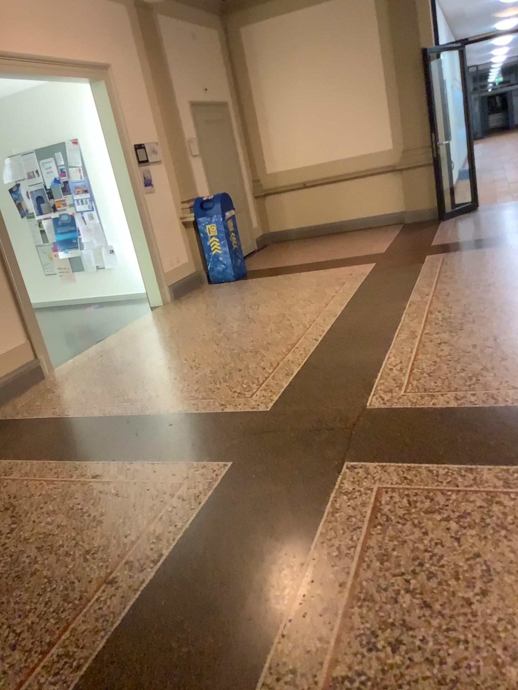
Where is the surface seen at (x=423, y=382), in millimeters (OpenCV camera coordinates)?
(930, 254, 3203)

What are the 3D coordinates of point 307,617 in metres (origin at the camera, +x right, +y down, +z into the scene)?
(0.16, 0.87, 1.78)

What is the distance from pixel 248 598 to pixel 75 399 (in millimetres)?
2621

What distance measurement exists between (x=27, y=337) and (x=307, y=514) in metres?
3.31

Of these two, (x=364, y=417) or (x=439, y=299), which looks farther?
(x=439, y=299)

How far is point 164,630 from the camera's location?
6.08 ft

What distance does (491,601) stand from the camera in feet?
5.62

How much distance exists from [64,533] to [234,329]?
2.70 m

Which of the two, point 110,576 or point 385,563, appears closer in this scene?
point 385,563

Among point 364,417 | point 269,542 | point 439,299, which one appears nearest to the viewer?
point 269,542

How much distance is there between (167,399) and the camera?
382 centimetres

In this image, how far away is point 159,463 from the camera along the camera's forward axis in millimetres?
2977

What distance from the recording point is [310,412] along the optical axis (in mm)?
3164

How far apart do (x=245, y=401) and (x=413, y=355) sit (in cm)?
110

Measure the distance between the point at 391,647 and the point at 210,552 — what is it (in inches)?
31.3

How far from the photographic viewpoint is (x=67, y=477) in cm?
303

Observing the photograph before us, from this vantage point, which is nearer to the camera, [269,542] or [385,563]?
[385,563]

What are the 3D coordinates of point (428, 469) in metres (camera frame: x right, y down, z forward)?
(0.72, 0.55, 2.40)

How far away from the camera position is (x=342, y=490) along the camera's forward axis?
238cm

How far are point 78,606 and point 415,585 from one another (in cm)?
119

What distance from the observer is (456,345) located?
11.9ft

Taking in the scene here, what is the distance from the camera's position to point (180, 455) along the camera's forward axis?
3016 mm

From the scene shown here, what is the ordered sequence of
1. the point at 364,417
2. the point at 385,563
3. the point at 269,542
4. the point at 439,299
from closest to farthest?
the point at 385,563, the point at 269,542, the point at 364,417, the point at 439,299
